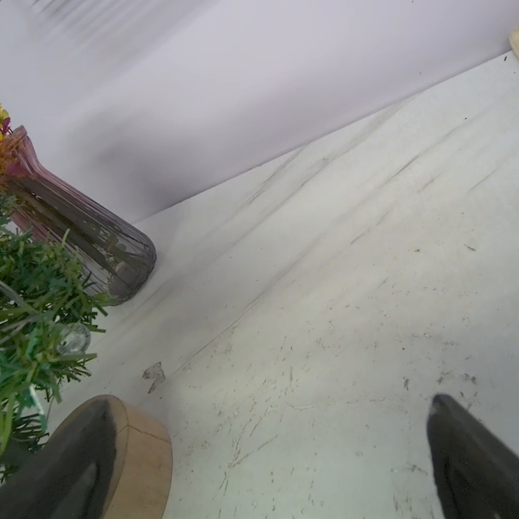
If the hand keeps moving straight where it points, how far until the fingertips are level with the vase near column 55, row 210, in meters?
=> The vase near column 55, row 210 is 0.292 m ahead.
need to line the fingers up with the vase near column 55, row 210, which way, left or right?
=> I'd say left.
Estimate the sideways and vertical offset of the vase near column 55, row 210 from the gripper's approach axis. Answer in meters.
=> You'd move 0.245 m left and 0.080 m down.
